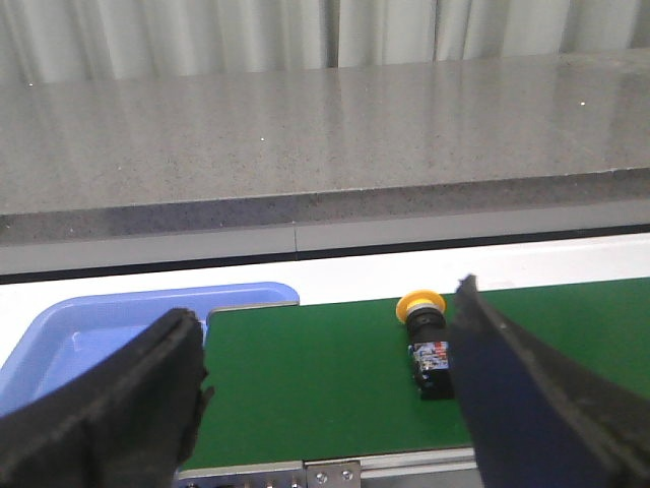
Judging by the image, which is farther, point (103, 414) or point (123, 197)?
point (123, 197)

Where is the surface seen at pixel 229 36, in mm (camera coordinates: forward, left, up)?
(1146, 222, 424)

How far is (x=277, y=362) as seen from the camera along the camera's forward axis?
38.1 cm

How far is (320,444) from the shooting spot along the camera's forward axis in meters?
0.318

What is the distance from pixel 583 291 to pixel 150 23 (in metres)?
1.021

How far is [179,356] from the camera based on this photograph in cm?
10.0

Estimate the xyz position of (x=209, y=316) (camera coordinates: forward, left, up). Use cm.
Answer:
(43.2, 10.1, -8.2)

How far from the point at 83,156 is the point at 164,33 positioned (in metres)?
0.503

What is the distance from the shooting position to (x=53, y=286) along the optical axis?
1.985 feet

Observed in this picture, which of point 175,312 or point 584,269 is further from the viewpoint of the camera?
point 584,269

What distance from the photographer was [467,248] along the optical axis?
24.90 inches

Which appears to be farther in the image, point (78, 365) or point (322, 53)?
point (322, 53)

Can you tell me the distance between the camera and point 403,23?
113.4 centimetres

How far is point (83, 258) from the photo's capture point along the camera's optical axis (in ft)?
2.016

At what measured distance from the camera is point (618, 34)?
47.00 inches

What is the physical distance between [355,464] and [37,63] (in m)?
1.115

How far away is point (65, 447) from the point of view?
0.068 m

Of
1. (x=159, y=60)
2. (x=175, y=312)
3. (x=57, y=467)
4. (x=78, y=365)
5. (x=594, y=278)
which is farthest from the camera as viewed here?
(x=159, y=60)

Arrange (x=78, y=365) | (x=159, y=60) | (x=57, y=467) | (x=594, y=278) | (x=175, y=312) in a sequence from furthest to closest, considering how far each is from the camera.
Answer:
(x=159, y=60) > (x=594, y=278) > (x=78, y=365) > (x=175, y=312) > (x=57, y=467)

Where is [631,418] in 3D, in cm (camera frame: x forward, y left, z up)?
(7.0, -4.3, -2.7)

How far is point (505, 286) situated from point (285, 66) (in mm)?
817

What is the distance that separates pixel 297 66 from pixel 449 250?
28.05 inches

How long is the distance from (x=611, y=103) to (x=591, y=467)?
0.894 m
